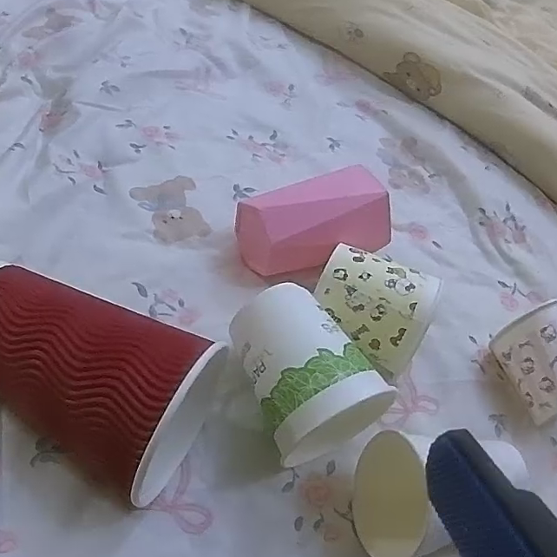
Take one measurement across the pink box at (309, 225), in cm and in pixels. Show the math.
True span: about 11.0 cm
Opposite edges: (237, 247), (389, 201)
Span in the image = sqrt((389 - 237)^2 + (247 - 201)^2) = 159 px
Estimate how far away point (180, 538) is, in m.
0.244
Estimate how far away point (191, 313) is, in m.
0.332
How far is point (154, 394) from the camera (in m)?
0.207
